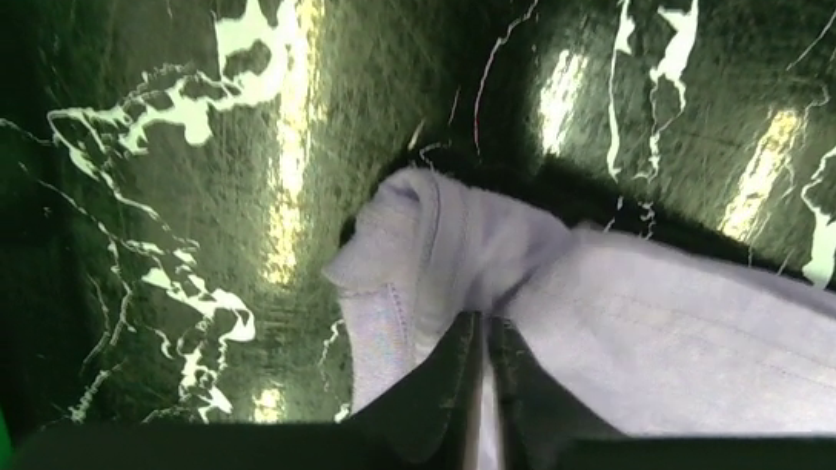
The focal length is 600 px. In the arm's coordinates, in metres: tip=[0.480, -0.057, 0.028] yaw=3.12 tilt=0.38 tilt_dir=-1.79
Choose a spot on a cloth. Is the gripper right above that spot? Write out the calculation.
Cloth: pixel (692, 355)
Spot straight below the gripper: (482, 298)
Offset right in the image ≈ 0.057 m
Offset up in the image ≈ -0.015 m
Image right, in the arm's axes = (cos(yaw), sin(yaw)) = (cos(3.12), sin(3.12)) = (-1.000, 0.022)
Image up, in the arm's axes = (-sin(yaw), cos(yaw)) = (-0.022, -1.000)
Move = offset right * image right + offset up * image up = 0.057 * (-1.000, 0.022) + (-0.015) * (-0.022, -1.000) = (-0.057, 0.016) m
Target = tip + move = (0.480, -0.057) + (-0.057, 0.016) = (0.423, -0.041) m
Length of the move = sqrt((-0.057)^2 + 0.016^2) = 0.059 m
Lined up (within 0.02 m)? 0.059 >= 0.02, so no
